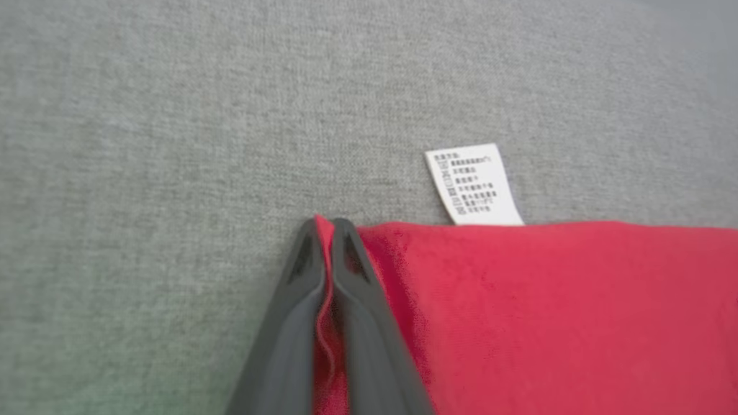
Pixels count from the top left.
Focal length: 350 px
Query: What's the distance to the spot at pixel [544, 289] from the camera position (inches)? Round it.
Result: ~4 in
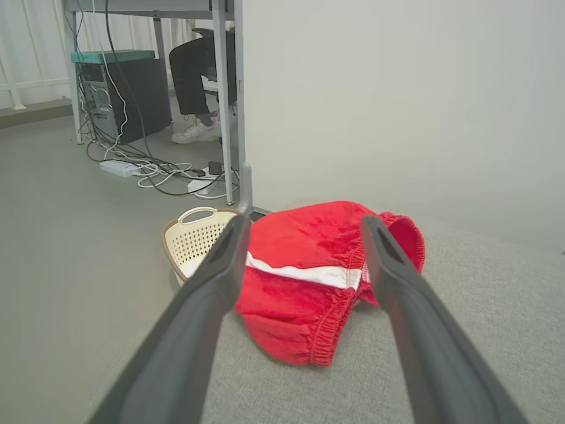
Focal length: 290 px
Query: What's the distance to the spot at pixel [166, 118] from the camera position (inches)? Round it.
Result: ~85 in
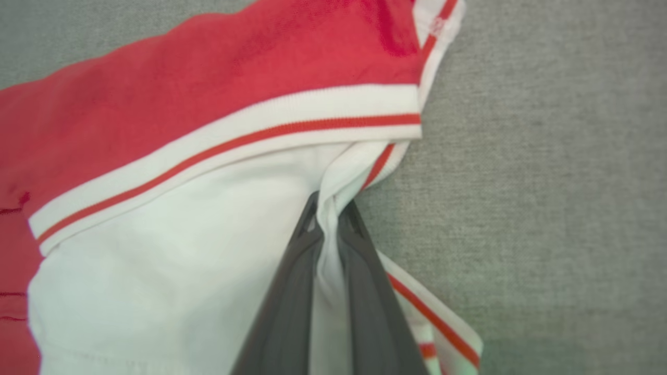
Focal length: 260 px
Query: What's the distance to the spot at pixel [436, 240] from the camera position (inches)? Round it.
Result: ~4 in
